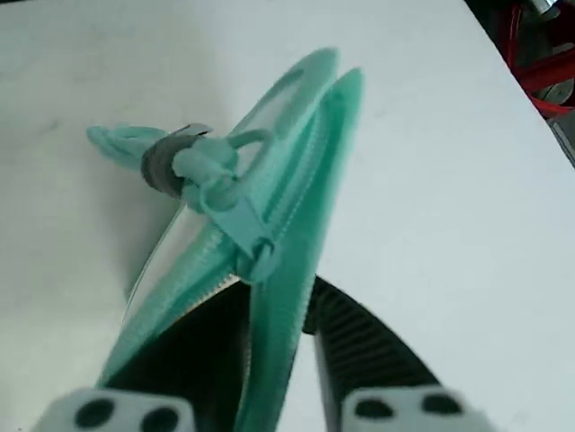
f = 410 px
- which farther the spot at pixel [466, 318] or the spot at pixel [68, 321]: the spot at pixel [466, 318]
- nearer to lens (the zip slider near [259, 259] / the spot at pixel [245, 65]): the zip slider near [259, 259]
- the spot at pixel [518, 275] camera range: 37.9 centimetres
